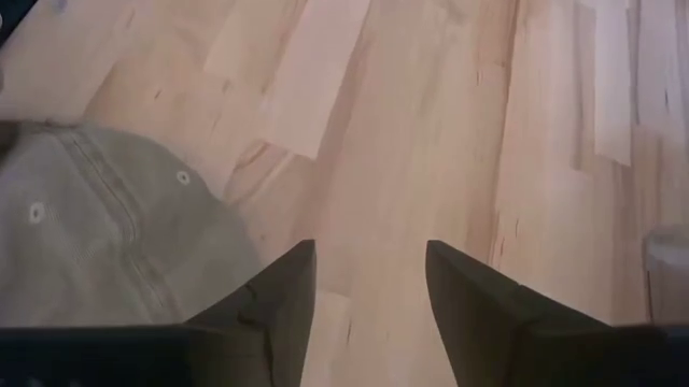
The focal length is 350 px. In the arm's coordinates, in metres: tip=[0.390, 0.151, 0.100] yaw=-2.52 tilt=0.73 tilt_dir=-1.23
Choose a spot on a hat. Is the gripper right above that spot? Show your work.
Hat: at (127, 252)
Spot straight below the gripper: (316, 283)
Error right in the image: about -0.089 m
Error up in the image: about 0.006 m
Image right, in the arm's axes = (cos(yaw), sin(yaw)) = (cos(-2.52), sin(-2.52)) = (-0.813, -0.582)
Image up, in the arm's axes = (-sin(yaw), cos(yaw)) = (0.582, -0.813)
Move = error right * image right + error up * image up = -0.089 * (-0.813, -0.582) + 0.006 * (0.582, -0.813) = (0.076, 0.047) m
Target = tip + move = (0.390, 0.151) + (0.076, 0.047) = (0.466, 0.198) m
Distance to move = sqrt(0.076^2 + 0.047^2) = 0.089 m
Lined up (within 0.02 m)? 0.089 >= 0.02, so no
